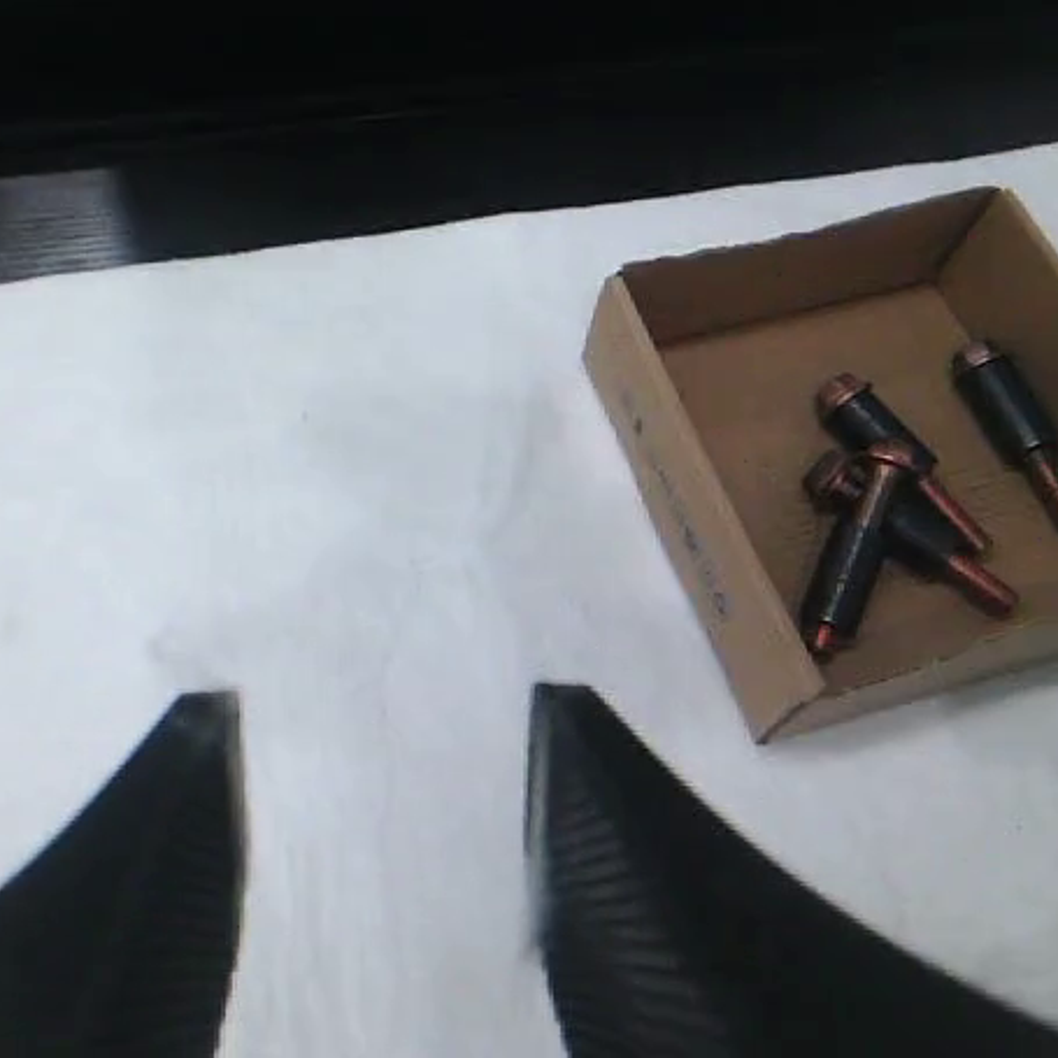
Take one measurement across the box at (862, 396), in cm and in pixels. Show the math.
Real span ≈ 15.9 cm
Edge pixels: (815, 233), (947, 686)
Span in pixels = √((947 − 815)² + (686 − 233)²) = 472 px
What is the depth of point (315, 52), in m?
0.52
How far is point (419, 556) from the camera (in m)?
0.40
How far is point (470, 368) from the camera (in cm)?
44.3
